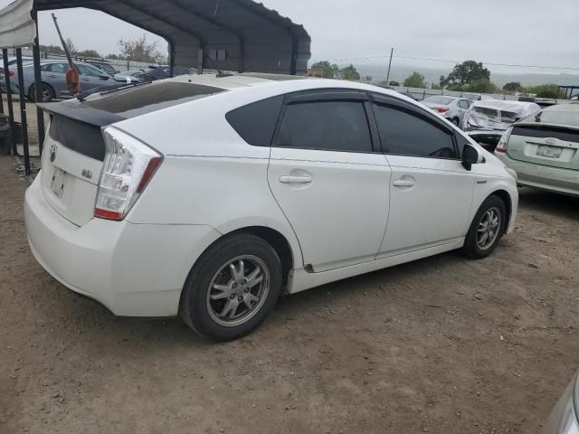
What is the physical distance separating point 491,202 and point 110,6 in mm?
6237

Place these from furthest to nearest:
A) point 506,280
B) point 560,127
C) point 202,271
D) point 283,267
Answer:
point 560,127
point 506,280
point 283,267
point 202,271

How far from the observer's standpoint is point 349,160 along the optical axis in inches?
128

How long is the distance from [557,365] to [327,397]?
1581mm

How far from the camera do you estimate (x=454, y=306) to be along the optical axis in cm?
374

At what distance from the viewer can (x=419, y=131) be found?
387cm

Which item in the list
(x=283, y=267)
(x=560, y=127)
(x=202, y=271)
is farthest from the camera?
(x=560, y=127)

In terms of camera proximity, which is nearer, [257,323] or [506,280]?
[257,323]

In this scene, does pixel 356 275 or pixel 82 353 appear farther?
pixel 356 275

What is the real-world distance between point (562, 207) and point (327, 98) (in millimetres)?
5534

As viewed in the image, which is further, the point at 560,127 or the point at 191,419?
the point at 560,127

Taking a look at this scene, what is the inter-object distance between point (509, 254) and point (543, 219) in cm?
192

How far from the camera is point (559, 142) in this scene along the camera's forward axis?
6281 millimetres

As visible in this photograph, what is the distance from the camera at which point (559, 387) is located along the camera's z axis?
112 inches

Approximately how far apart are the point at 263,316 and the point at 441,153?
2059mm

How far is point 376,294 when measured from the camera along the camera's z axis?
3830 millimetres

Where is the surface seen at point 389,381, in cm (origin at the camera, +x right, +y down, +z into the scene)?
(57, 94, 277)

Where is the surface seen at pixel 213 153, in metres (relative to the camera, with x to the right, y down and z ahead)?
(-0.41, -0.35, 2.64)

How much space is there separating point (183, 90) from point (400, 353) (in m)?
2.17

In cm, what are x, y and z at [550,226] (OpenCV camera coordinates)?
(332, 12, 619)

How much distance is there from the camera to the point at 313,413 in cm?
246

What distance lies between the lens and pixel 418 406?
259 cm

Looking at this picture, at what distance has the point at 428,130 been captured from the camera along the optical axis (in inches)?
156
